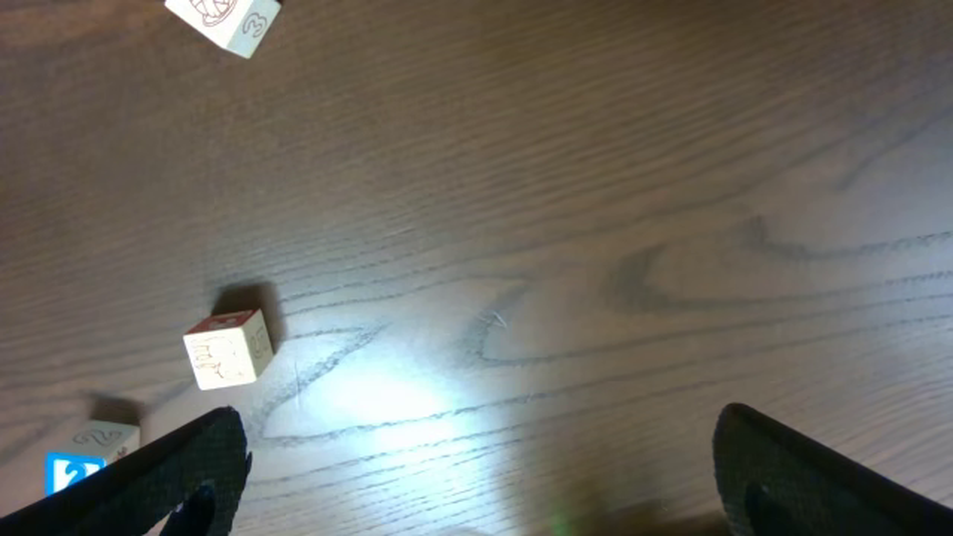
the pale block near (227, 341) less than 130 millimetres from the end effector fingertips
(Y/N) -> N
